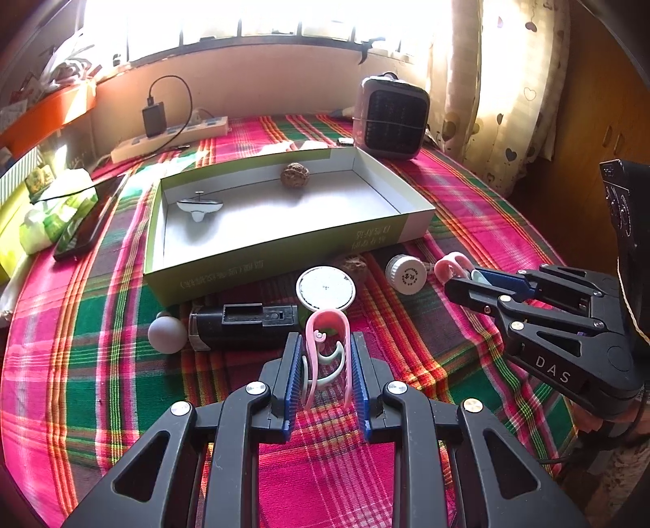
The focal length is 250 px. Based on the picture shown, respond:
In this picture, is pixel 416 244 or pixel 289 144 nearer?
pixel 416 244

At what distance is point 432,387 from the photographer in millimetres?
135

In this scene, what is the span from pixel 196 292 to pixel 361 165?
24.2 cm

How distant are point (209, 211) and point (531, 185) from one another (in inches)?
43.66

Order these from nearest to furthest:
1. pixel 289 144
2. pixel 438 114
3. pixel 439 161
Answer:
pixel 289 144 → pixel 439 161 → pixel 438 114

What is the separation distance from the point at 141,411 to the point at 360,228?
0.197 metres

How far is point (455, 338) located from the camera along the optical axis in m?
0.164

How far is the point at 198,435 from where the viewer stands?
2.31 inches

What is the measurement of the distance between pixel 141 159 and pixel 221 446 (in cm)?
49.0

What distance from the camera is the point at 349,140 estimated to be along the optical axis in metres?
0.385

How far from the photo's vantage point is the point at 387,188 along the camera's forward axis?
0.863 feet

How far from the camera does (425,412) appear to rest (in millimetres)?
63

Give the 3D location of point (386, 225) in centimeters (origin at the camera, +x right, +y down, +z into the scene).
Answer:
(5.0, -4.1, 19.3)

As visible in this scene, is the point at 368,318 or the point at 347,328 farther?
the point at 368,318

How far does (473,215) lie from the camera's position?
0.939 feet

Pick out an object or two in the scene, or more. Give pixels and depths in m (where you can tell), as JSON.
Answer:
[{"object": "black torch-like tube", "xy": [244, 325], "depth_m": 0.131}, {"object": "pink clip", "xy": [325, 345]}, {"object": "white ball", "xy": [167, 334], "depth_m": 0.123}, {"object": "open box", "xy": [284, 252], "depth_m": 0.169}, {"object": "walnut", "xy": [295, 174], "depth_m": 0.247}]

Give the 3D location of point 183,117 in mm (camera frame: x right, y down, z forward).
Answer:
(-332, -371, 431)

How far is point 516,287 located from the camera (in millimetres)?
132
